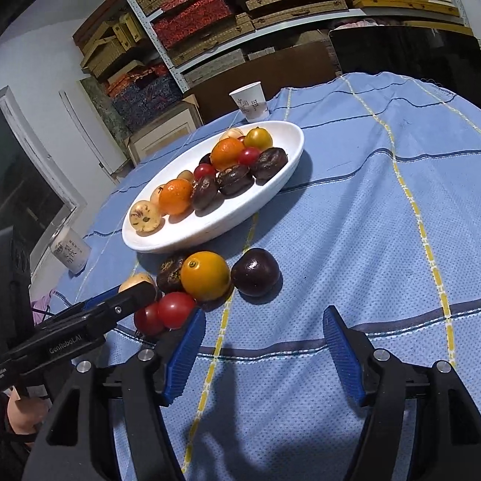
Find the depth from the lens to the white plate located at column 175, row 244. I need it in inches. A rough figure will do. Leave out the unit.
7

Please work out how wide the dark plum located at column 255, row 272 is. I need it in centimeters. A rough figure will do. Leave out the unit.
3

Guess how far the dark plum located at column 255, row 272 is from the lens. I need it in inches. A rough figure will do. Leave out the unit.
6

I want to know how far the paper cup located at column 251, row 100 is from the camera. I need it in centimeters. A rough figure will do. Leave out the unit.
40

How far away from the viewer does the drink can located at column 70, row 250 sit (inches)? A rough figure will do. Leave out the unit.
12

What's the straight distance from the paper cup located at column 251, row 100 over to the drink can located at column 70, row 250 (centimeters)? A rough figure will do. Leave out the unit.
47

